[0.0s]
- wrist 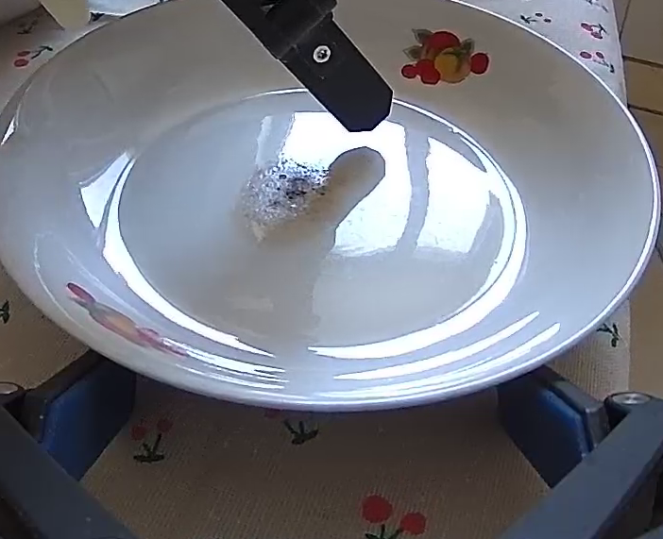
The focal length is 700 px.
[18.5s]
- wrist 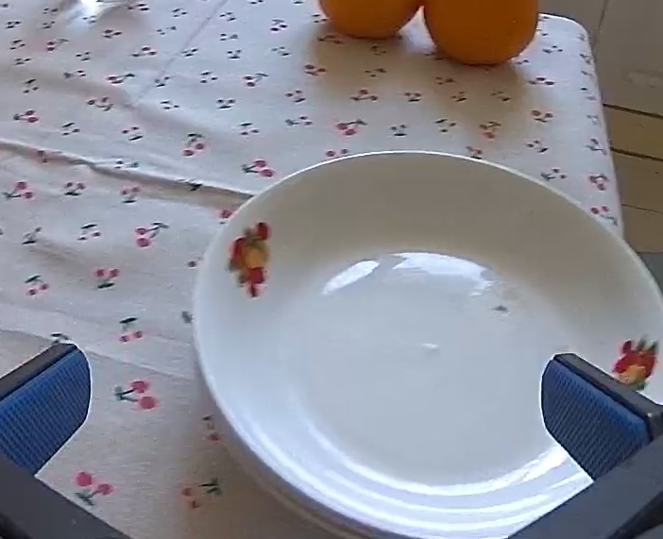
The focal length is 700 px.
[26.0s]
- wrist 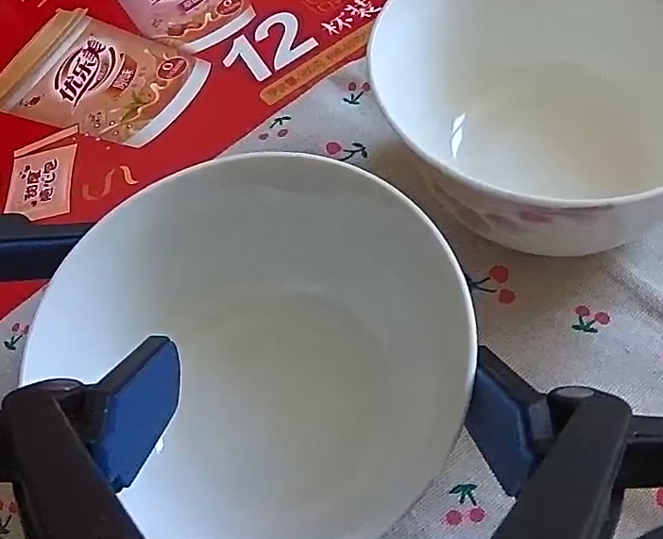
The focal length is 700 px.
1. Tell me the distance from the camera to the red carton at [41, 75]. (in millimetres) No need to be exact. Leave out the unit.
350
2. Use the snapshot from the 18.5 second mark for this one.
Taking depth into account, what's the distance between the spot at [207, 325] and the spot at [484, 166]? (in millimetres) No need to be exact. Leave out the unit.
145
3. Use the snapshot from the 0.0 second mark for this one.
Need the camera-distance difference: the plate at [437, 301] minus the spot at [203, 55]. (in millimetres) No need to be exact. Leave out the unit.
-46
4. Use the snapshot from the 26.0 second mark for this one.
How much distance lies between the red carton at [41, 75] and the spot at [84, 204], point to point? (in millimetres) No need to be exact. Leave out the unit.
109
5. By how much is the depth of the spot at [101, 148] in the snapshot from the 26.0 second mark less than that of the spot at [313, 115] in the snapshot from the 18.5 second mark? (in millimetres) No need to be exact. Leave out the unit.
104
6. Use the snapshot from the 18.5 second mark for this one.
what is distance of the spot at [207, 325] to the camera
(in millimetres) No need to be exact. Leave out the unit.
244
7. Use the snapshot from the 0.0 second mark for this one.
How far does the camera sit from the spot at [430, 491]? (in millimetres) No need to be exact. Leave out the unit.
146
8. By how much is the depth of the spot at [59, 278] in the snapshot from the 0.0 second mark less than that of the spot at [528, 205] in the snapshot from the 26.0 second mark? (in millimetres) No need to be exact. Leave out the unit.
26
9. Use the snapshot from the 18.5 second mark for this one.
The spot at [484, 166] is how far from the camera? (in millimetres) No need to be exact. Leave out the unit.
310
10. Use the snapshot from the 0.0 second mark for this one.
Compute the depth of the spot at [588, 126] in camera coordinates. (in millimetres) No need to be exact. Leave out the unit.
177
